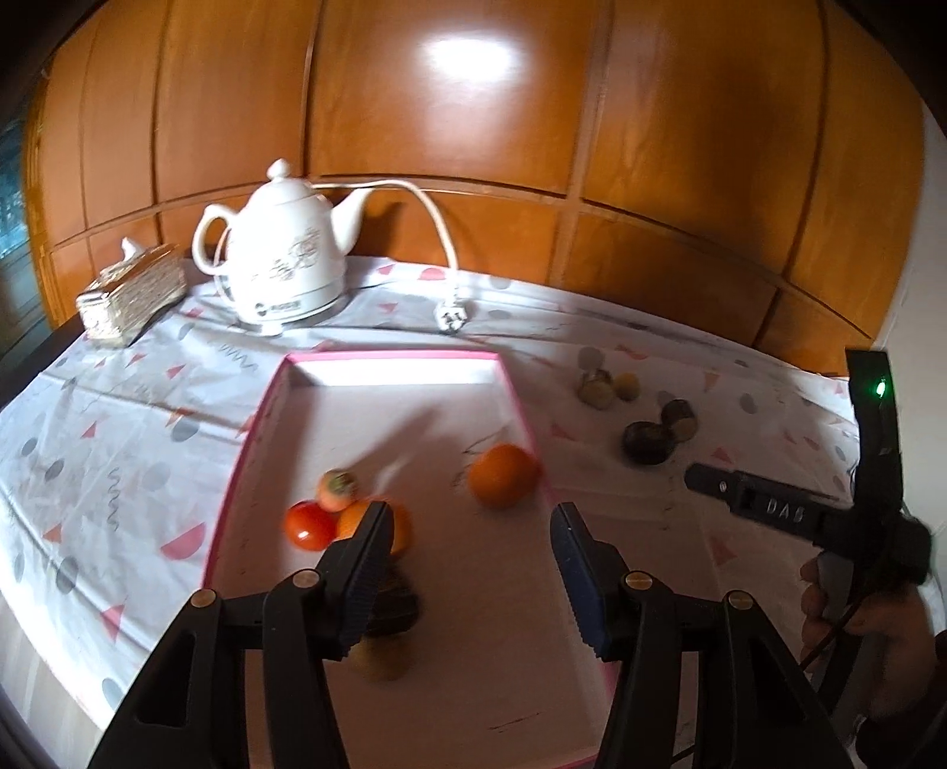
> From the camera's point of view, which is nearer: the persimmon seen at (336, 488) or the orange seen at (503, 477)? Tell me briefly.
Going with the persimmon.
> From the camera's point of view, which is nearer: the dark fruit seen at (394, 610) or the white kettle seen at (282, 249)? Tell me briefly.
Going with the dark fruit.
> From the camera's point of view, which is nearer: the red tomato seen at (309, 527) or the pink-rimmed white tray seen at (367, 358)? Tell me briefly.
Going with the red tomato.
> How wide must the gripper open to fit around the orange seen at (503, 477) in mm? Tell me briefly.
45 mm
